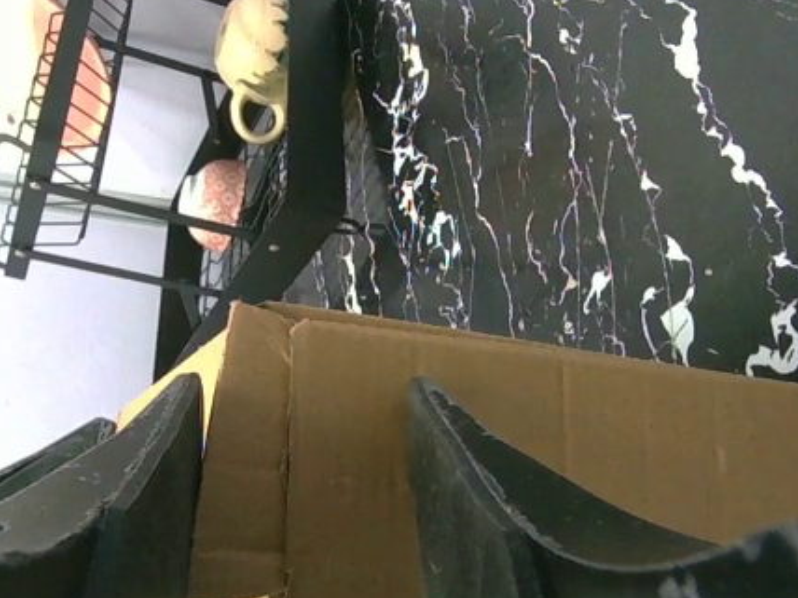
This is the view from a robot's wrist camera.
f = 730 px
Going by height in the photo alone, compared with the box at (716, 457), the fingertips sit higher.
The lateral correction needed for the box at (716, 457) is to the right.
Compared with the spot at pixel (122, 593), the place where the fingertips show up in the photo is higher.
